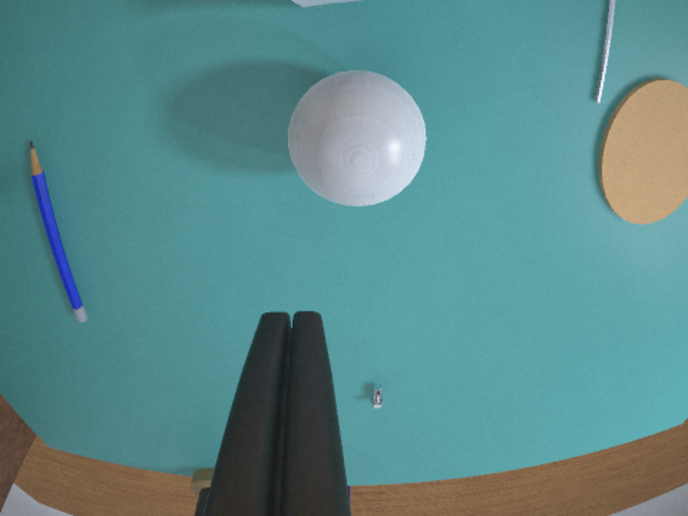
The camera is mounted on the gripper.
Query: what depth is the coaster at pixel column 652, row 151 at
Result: Approximately 17.4cm.
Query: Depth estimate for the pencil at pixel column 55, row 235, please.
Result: Depth: 20.5cm.
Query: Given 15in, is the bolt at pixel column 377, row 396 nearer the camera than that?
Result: yep
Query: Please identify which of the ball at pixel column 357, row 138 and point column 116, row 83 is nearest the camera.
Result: It looks like the ball at pixel column 357, row 138 is nearer.
